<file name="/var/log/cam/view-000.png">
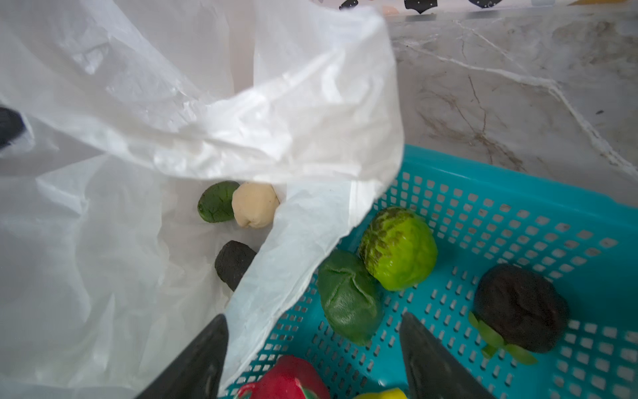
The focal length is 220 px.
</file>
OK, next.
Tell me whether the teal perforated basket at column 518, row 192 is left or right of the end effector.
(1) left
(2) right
(2)
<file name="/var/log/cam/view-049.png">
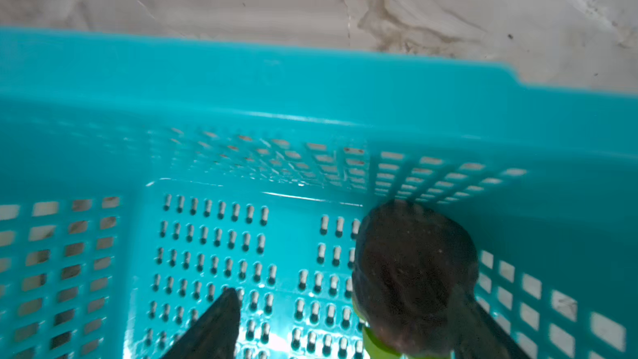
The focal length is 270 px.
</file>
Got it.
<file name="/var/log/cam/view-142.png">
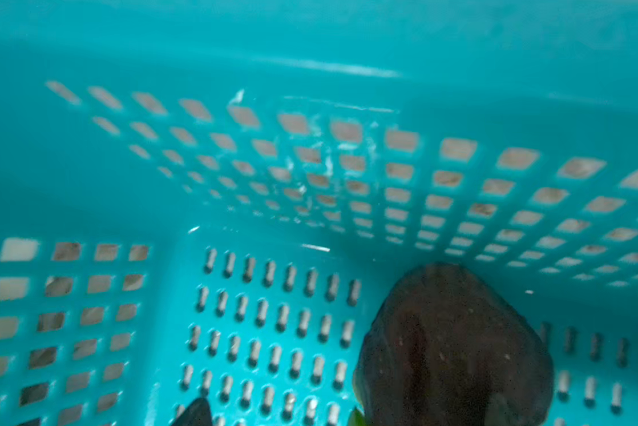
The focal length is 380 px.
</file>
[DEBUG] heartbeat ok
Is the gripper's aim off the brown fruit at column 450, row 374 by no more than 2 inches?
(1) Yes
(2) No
(1)
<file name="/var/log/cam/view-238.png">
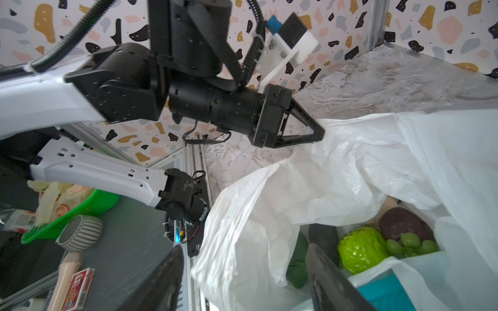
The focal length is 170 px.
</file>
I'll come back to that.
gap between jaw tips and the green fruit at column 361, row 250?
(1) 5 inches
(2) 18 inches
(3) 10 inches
(3)
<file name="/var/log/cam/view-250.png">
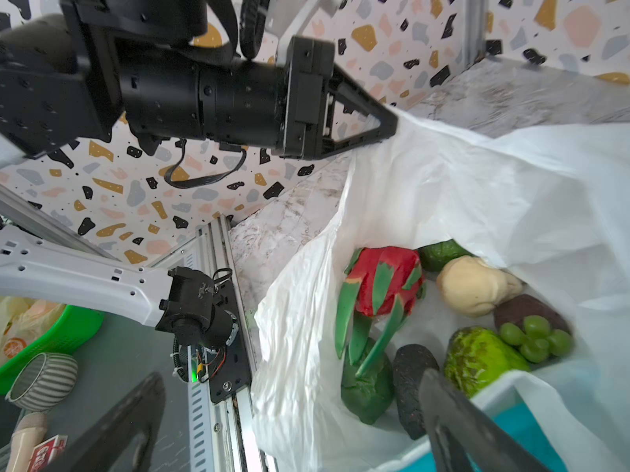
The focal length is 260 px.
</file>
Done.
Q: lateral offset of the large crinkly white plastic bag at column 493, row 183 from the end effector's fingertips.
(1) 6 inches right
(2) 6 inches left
(1)
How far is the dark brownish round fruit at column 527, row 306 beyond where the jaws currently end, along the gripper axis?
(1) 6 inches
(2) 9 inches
(1)
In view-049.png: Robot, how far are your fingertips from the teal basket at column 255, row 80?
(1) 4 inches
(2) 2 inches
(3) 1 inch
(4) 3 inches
(4)
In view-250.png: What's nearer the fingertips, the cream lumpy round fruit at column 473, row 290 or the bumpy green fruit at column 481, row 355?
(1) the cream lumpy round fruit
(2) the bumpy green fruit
(2)
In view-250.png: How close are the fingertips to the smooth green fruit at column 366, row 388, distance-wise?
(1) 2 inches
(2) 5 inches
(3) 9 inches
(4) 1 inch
(3)
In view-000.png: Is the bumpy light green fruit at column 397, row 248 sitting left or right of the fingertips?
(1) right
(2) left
(1)
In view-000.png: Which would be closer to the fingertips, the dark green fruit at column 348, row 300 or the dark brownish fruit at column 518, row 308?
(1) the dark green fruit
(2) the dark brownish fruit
(1)
